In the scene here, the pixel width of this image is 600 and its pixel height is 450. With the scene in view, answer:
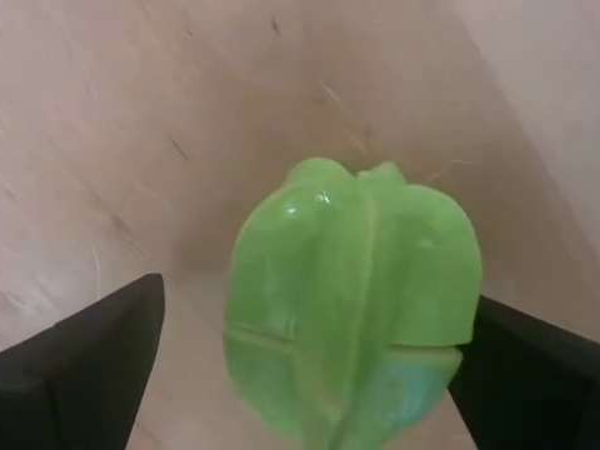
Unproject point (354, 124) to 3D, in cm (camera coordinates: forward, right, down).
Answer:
(9.8, 1.3, -2.4)

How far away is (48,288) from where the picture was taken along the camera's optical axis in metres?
0.11

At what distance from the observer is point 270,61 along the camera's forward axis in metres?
0.09

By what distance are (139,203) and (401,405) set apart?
7.8cm

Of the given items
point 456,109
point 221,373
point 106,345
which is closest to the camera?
point 106,345

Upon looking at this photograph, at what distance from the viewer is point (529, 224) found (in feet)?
0.35

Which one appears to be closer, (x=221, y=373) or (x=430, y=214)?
(x=430, y=214)

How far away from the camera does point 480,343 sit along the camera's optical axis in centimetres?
8.6

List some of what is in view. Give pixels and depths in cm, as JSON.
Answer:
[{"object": "green fruit", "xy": [353, 300], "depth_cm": 7.3}]

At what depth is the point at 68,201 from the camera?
0.337 feet

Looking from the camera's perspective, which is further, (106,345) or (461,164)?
(461,164)

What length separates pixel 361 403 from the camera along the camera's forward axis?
0.264ft

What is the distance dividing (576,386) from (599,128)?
0.06 meters

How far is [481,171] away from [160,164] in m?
0.08

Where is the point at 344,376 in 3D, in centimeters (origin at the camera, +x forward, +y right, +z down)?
(7.6, 0.8, 2.8)

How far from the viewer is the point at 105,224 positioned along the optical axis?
0.10 metres

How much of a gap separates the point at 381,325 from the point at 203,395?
0.250ft

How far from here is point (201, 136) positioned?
0.321 ft
